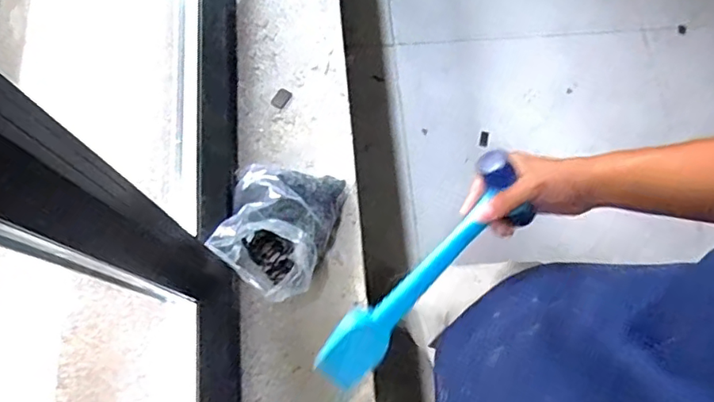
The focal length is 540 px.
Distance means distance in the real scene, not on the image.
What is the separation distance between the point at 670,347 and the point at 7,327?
1596 millimetres

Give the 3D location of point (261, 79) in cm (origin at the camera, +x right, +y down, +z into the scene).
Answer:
(-16.2, -20.6, 91.5)

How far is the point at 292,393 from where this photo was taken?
764 millimetres

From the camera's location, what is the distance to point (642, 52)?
5.373ft

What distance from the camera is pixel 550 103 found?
1570 mm

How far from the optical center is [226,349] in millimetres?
762

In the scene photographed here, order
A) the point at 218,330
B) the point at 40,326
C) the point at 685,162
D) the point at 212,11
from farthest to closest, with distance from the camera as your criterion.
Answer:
the point at 40,326, the point at 212,11, the point at 218,330, the point at 685,162

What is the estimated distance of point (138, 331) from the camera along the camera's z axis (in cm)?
78.8

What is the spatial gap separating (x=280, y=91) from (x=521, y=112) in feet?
2.99

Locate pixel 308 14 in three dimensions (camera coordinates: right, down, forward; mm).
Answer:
(-86, -330, 952)

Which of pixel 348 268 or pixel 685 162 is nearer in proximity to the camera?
pixel 685 162

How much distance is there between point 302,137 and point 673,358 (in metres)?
0.71

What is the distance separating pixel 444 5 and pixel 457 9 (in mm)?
44

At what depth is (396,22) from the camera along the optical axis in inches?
64.86

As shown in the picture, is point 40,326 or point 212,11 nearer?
point 212,11

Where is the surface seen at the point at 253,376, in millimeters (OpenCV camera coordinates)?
(-144, 245, 765)

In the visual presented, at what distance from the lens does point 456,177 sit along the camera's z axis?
61.15 inches

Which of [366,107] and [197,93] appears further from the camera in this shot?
[366,107]

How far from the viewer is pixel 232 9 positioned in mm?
935

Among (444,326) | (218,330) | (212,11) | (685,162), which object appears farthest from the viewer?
(212,11)

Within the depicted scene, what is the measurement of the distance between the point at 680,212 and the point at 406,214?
3.173 ft

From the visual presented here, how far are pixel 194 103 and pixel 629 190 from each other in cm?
61.1

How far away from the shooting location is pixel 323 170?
0.86 metres
